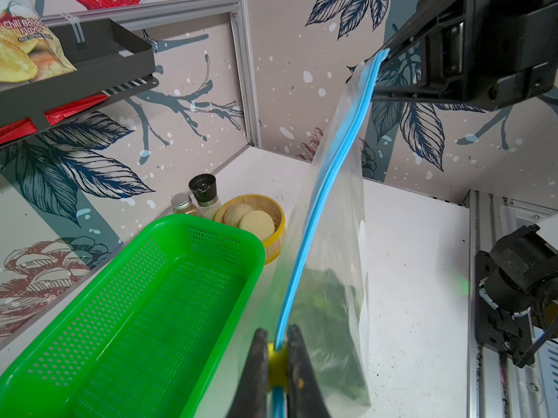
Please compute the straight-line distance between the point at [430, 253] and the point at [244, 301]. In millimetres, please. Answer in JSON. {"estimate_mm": 419}
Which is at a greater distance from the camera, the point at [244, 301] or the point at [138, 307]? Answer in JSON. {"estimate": "point at [138, 307]"}
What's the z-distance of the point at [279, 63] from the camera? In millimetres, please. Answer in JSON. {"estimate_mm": 735}
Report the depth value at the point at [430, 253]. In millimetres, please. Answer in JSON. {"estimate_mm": 530}
